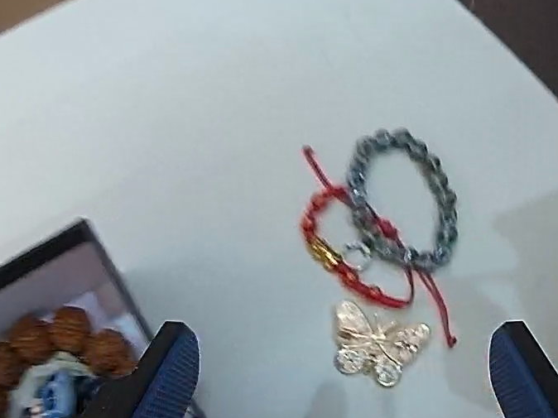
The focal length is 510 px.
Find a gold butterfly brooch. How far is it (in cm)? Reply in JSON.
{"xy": [379, 340], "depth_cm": 21.2}
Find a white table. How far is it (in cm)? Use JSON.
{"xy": [139, 84], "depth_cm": 24.9}
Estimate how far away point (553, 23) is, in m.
0.625
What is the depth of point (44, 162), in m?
0.220
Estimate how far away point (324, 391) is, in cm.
20.0
